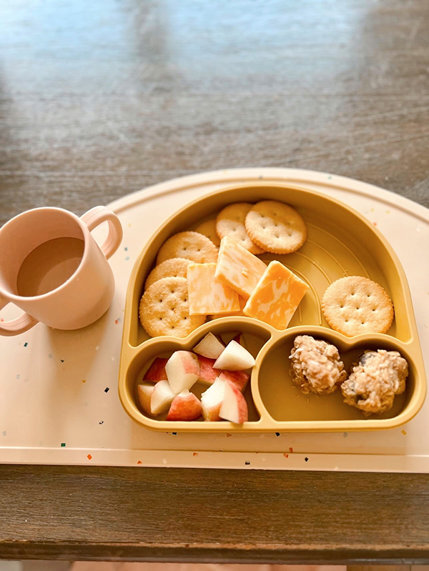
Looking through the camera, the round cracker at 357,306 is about 0.474 m away.
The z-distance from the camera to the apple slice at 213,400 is 0.443 m.
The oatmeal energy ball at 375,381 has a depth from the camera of 0.435 m.
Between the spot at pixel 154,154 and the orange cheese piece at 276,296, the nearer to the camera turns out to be the orange cheese piece at 276,296.
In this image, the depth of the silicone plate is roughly 0.454 m.
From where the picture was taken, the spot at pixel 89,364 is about 0.482 m away.
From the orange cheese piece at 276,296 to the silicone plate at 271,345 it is 0.035 m.
